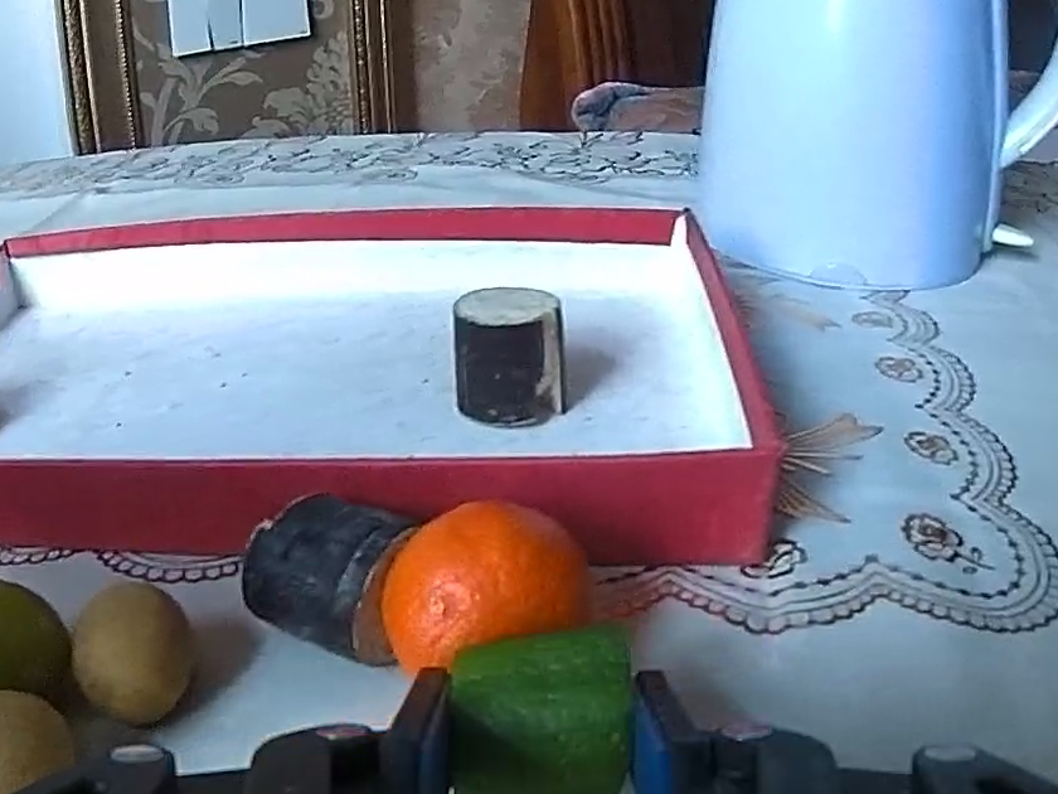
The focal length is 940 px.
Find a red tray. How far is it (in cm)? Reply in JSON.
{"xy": [151, 385], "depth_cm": 33.1}
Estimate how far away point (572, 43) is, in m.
1.216
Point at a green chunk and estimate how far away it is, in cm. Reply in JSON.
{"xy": [537, 708], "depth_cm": 13.2}
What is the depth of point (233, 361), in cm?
34.3
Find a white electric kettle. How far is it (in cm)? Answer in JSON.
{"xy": [858, 127], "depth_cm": 38.8}
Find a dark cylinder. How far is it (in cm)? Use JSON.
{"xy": [508, 333], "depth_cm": 27.8}
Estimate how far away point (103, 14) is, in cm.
90.0
